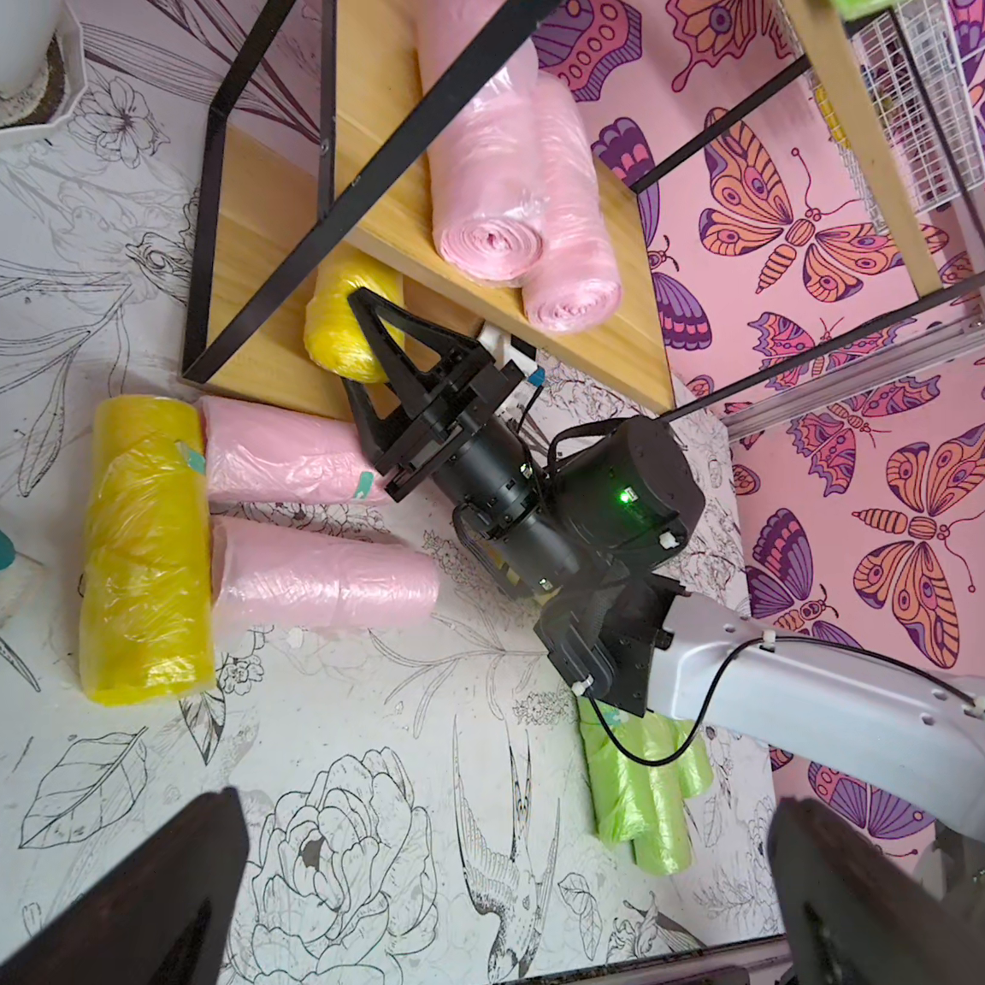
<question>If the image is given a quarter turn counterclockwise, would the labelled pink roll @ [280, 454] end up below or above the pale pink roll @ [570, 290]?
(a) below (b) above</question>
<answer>a</answer>
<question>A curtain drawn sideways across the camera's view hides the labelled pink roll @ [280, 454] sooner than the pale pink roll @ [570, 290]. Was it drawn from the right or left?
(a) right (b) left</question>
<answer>b</answer>
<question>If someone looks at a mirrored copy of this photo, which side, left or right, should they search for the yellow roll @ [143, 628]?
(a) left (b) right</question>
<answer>b</answer>
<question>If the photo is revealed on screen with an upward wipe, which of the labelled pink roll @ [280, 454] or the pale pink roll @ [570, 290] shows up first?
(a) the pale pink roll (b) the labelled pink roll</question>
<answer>b</answer>
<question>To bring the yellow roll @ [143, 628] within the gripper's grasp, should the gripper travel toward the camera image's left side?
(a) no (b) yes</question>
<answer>b</answer>
